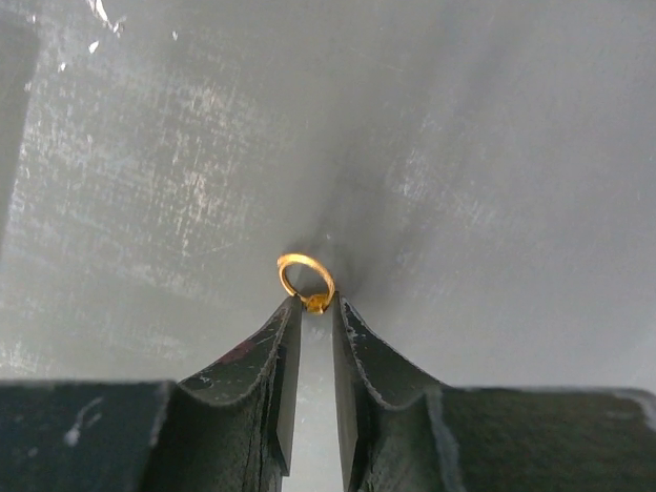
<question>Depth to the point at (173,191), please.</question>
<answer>13.9 centimeters</answer>
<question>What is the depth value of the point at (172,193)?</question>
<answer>13.9 centimeters</answer>
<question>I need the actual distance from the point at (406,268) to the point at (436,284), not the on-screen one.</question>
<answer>1.3 centimeters</answer>
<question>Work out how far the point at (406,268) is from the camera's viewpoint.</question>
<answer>15.0 centimeters</answer>
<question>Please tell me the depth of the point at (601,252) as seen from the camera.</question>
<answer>14.9 centimeters</answer>
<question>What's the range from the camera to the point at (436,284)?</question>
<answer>15.2 centimeters</answer>
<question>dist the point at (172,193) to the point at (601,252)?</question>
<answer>15.4 centimeters</answer>
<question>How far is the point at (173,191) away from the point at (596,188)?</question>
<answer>14.5 centimeters</answer>
